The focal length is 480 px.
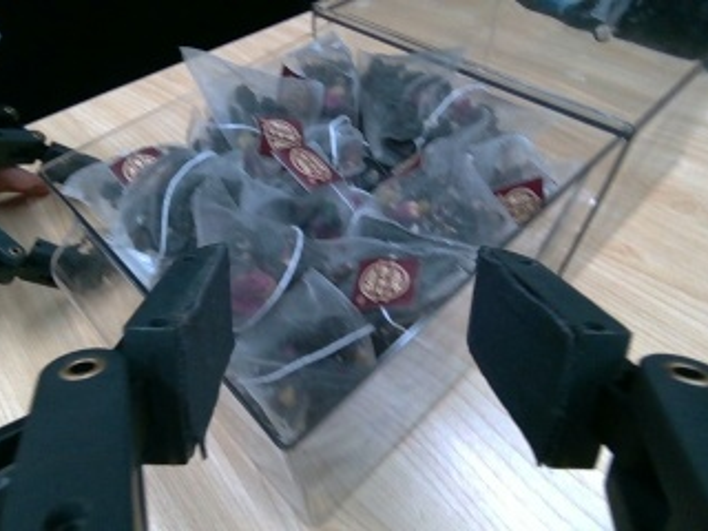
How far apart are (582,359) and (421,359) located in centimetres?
7.4

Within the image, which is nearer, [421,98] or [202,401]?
[202,401]

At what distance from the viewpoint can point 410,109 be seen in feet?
0.655

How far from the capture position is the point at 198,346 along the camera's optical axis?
0.250 feet

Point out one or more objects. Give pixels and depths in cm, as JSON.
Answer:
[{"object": "tea bags", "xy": [330, 222], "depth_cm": 16.9}, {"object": "box", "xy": [554, 167], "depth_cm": 18.1}]

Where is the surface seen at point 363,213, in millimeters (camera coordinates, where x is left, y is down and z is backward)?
(-3, -18, -170)

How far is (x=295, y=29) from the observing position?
466 mm

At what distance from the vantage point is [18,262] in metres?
0.212

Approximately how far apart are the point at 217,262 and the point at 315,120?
4.62 inches

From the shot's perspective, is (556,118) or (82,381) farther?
(556,118)

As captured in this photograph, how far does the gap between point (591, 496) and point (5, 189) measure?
34.5 cm

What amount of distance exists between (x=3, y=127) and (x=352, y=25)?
21.1cm

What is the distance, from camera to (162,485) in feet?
0.624

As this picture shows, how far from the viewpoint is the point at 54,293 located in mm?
252

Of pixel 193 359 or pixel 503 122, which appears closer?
pixel 193 359

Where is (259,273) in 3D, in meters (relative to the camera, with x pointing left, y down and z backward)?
(0.029, 0.002, -0.145)

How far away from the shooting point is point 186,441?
0.239ft

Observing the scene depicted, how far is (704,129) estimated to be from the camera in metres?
0.361
